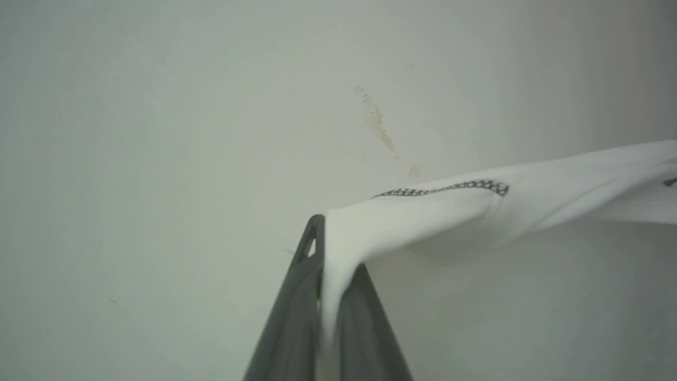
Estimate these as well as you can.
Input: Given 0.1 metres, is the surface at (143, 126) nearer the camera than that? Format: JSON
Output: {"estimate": false}
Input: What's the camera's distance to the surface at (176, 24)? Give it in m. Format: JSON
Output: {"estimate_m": 0.240}
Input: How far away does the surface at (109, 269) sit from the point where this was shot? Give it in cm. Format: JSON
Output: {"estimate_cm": 23.7}
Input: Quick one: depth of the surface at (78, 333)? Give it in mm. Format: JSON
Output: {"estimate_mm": 239}
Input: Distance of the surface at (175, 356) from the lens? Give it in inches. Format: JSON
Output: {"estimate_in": 10.0}
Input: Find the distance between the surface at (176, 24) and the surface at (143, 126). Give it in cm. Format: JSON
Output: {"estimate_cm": 10.3}
